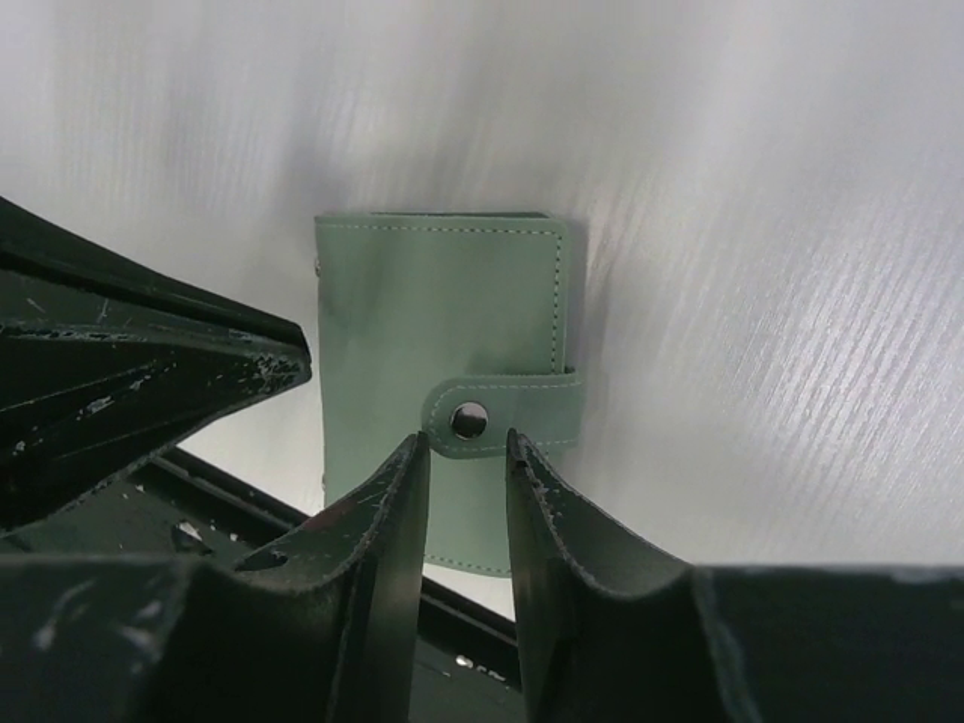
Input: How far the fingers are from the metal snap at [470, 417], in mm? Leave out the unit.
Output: 8
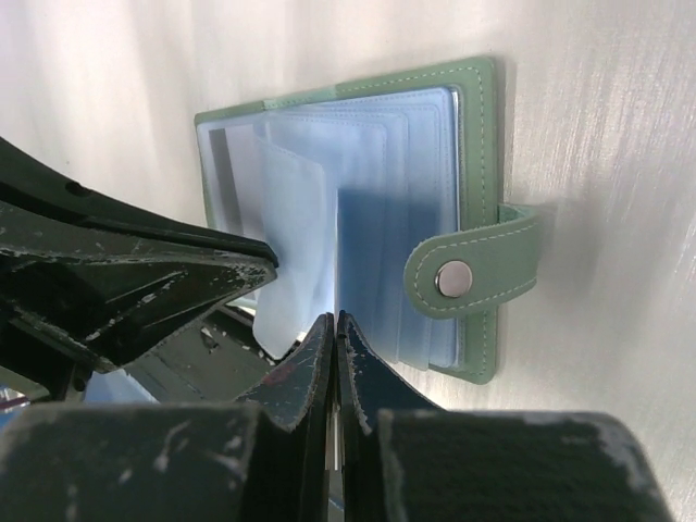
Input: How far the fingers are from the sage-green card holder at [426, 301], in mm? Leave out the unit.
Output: 52
